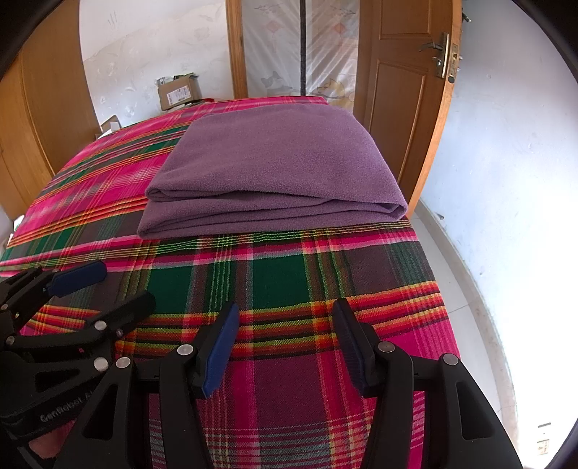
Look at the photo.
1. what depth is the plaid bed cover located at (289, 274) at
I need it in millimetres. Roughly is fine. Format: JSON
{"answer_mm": 142}
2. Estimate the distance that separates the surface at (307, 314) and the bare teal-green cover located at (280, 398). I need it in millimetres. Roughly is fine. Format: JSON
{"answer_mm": null}
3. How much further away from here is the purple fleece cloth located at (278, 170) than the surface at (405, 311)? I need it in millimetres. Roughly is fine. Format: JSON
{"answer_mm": 35}
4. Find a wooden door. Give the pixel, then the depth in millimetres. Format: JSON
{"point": [401, 94], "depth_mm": 725}
